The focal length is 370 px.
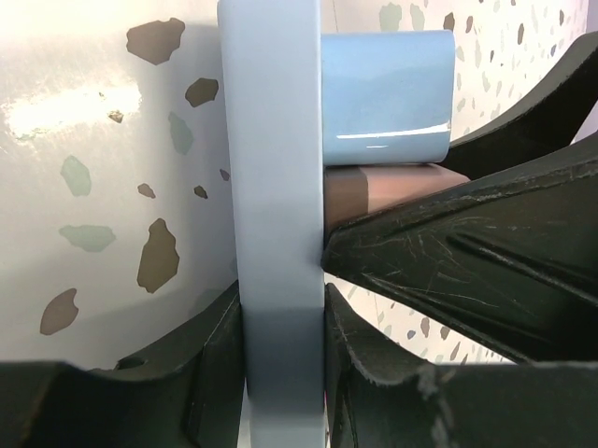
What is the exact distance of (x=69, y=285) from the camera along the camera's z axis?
4.24 inches

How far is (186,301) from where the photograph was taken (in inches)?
5.33

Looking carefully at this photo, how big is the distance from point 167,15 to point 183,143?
0.040 meters

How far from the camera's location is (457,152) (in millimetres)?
142

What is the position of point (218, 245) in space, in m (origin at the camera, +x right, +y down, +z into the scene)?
(-0.034, 0.007, 0.141)

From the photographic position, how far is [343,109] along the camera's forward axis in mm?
109

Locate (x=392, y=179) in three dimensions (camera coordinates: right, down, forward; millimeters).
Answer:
(28, -15, 115)

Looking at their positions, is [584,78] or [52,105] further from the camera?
[584,78]

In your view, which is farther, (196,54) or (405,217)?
(196,54)

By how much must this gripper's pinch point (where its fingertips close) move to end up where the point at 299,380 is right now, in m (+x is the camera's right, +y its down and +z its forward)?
(0.006, 0.027, -0.027)

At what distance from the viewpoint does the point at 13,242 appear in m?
0.097

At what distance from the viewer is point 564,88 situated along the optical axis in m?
0.133

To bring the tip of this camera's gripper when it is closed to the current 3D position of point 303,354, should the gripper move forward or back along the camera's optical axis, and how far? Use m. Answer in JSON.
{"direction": "back", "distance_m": 0.029}

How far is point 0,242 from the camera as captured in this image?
3.74 inches

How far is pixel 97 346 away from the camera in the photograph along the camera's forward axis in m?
0.116

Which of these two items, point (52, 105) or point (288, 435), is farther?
point (288, 435)

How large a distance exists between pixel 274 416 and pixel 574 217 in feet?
0.358

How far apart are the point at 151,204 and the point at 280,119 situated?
0.054 m

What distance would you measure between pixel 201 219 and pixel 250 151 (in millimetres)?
44

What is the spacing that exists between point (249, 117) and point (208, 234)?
5.5 centimetres

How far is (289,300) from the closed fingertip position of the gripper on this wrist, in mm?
35

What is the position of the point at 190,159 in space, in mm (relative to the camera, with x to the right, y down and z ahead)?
(-40, -24, 128)

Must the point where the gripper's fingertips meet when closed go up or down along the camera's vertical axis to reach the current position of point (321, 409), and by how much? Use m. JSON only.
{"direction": "down", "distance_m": 0.038}

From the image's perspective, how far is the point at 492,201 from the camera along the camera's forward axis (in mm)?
94

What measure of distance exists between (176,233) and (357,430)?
0.299ft
